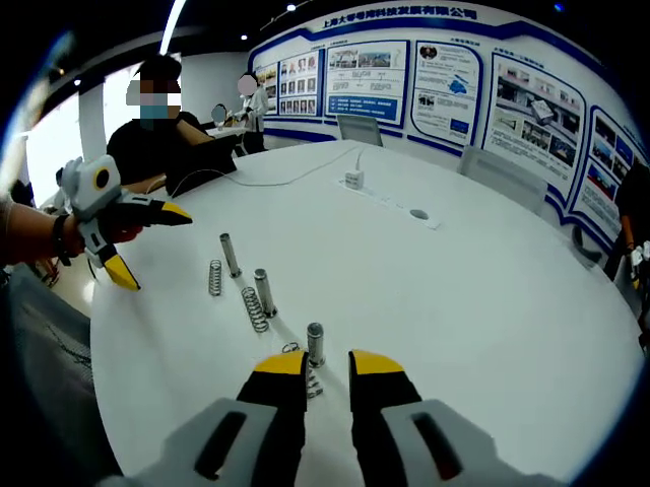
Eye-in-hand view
Along the camera's viewing axis, the spot at pixel <472, 357> is 16.7 cm out.
Along the camera's viewing axis, the spot at pixel <411, 87> is 153.2 cm out.
Along the camera's viewing axis, the spot at pixel <474, 205> is 49.4 cm out.
Along the camera's viewing axis, the spot at pixel <349, 167> is 62.6 cm out.
Along the camera's viewing axis, the spot at pixel <372, 240> is 32.3 cm out.
Along the camera's viewing axis, the spot at pixel <281, 76> is 260.9 cm out.
The camera sees the spot at pixel <426, 236> at a depth of 34.1 cm.
